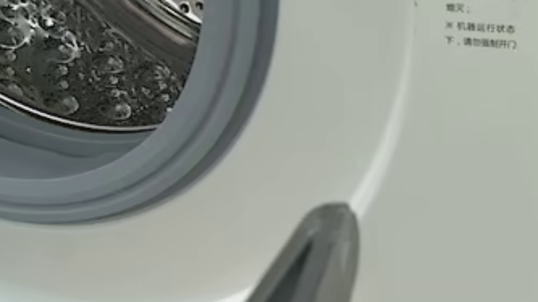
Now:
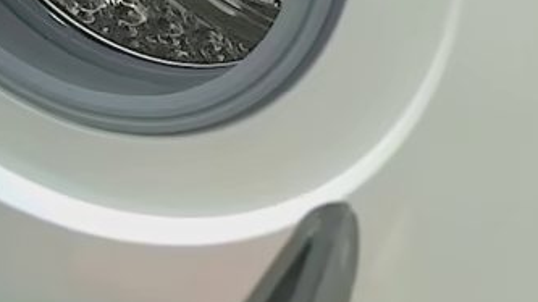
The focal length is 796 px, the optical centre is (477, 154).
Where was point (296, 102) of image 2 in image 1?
[213, 191]
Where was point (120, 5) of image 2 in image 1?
[48, 39]
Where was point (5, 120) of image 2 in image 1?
out of view
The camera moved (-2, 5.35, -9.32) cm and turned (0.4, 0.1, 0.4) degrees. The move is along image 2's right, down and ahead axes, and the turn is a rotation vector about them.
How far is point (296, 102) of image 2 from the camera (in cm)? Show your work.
Match in image 1: (213, 191)
Lens distortion: small
Without the rotation = (213, 191) rotated by (-0.4, -0.1, -0.4) degrees = (212, 198)
Disparity in y = 198 - 102 = 96 px
Pixels from centre = 198 - 154 = 44 px
Depth = (focal length * move down - pixels from centre * move ahead) / disparity = (796 * 5.35 - 44 * (-9.32)) / 96 = (4258.6 - (-410.08)) / 96 = 4668.68 / 96 = 48.6 cm
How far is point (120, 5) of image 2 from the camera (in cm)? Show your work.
Match in image 1: (48, 39)
Lens distortion: small
Without the rotation = (48, 39) rotated by (-0.4, -0.1, -0.4) degrees = (46, 48)
Disparity in x = 46 - 120 = -74 px
Pixels from centre = 46 - 477 = -431 px
Depth = (focal length * move right - pixels from centre * move ahead) / disparity = (796 * (-2) - (-431) * (-9.32)) / (-74) = (-1592 - 4016.92) / (-74) = -5608.92 / (-74) = 75.8 cm
